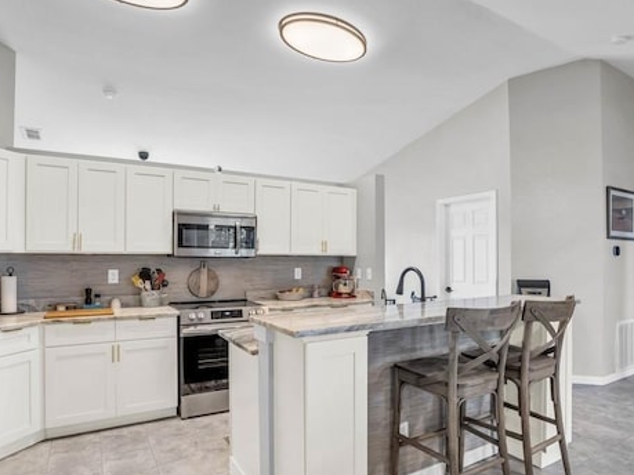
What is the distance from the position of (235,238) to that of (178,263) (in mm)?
589

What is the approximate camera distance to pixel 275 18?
3396 mm

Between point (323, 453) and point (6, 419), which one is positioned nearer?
point (323, 453)

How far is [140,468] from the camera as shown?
8.69 feet

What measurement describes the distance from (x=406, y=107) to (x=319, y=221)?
6.37 ft

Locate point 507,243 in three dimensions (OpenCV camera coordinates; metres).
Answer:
(2.22, 0.08, 4.64)

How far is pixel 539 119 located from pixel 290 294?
3.33 meters

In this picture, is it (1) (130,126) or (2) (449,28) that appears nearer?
(2) (449,28)

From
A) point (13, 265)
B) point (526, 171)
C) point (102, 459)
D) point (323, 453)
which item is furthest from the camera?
point (526, 171)

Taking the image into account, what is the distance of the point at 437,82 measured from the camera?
4643mm

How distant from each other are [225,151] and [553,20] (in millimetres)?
4267

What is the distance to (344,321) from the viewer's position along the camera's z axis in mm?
1764

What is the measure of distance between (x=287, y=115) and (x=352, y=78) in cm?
108

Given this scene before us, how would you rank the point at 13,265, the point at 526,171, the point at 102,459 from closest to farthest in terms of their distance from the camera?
the point at 102,459, the point at 13,265, the point at 526,171

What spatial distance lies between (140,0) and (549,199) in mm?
4083

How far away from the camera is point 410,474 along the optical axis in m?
2.23

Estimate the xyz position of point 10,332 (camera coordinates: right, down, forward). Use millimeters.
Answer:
(-1994, 630, 2902)

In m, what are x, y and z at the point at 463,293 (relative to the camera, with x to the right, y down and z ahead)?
(1.97, 0.75, 5.38)

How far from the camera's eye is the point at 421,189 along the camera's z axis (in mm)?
6067

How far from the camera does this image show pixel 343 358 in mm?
1717

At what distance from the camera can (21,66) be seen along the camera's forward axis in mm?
3945

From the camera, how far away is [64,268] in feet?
12.2

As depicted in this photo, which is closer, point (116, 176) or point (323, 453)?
point (323, 453)
